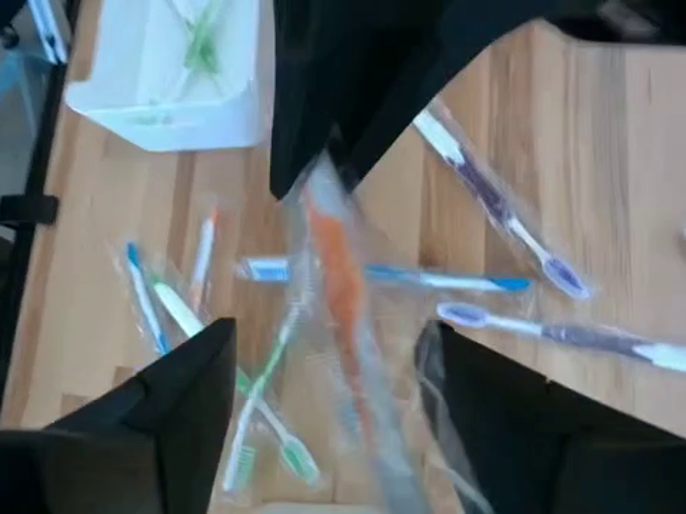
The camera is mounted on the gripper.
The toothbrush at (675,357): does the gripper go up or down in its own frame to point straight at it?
down
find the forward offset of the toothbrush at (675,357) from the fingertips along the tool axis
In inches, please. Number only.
5.5
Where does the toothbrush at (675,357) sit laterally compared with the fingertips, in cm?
right: 22.3
